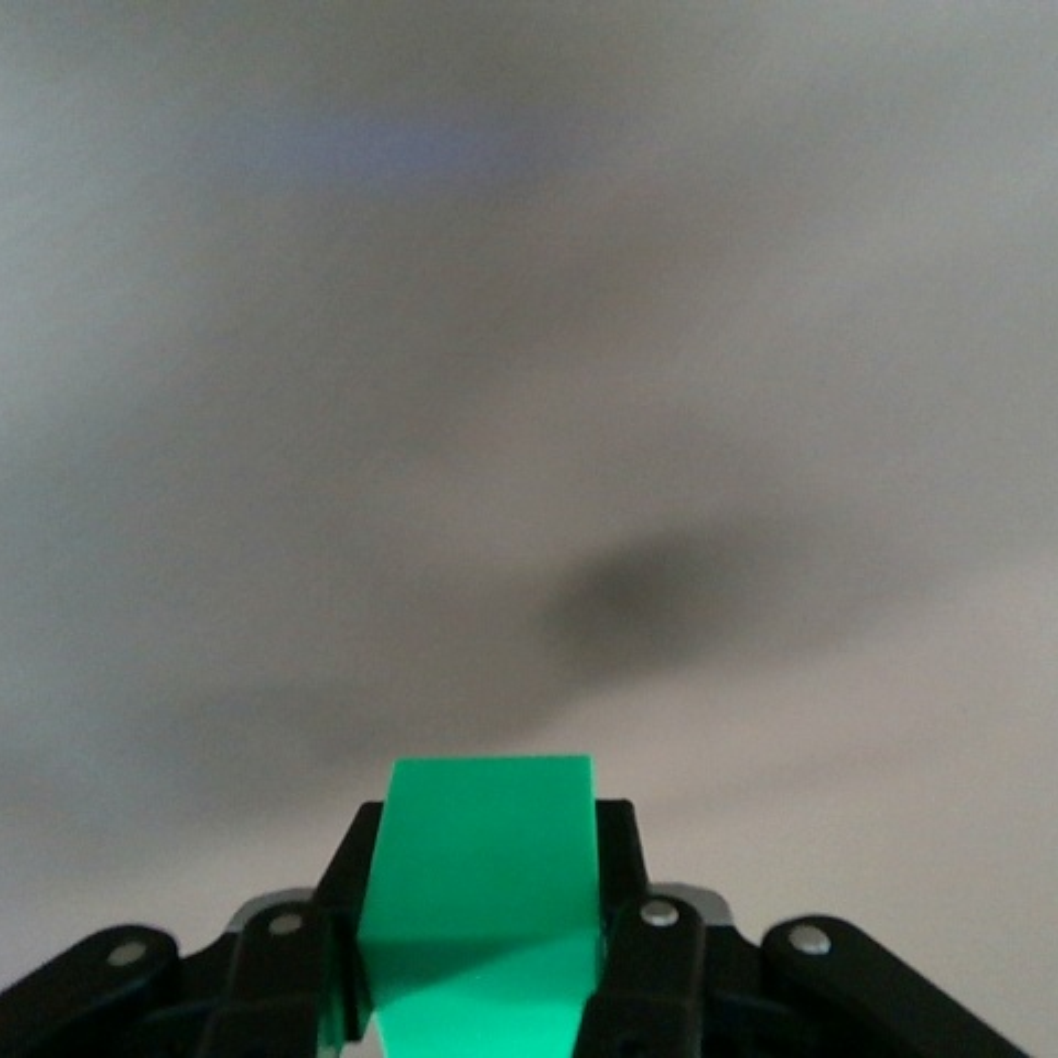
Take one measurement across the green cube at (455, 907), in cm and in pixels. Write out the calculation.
Real span ≈ 3.4 cm
Edge pixels: (362, 907), (600, 907)
Span in the image = 600 - 362 = 238 px
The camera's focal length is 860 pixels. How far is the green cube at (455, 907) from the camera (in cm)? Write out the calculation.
Distance from the camera = focal length · real span / span in the image = 860 · 3.4 / 238 = 12.3 cm
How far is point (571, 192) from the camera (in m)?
0.132
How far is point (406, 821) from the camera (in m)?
0.136
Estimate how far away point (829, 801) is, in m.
0.230
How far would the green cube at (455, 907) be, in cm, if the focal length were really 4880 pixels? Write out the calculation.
Distance from the camera = focal length · real span / span in the image = 4880 · 3.4 / 238 = 69.7 cm
